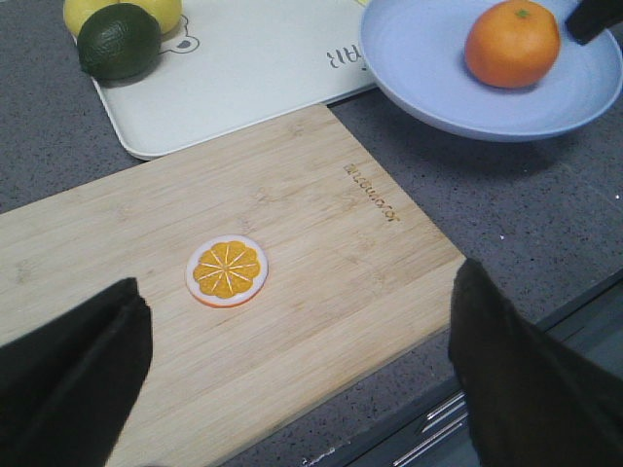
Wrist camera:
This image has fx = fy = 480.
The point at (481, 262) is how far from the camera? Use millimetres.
About 358 millimetres from the camera.
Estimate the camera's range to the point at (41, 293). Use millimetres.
The depth is 322 millimetres.
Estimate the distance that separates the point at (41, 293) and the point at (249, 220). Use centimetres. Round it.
Straight line: 15 centimetres.
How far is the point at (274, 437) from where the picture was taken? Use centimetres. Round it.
Depth: 28 centimetres.
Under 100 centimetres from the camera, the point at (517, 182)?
Yes
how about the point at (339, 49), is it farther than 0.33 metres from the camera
Yes
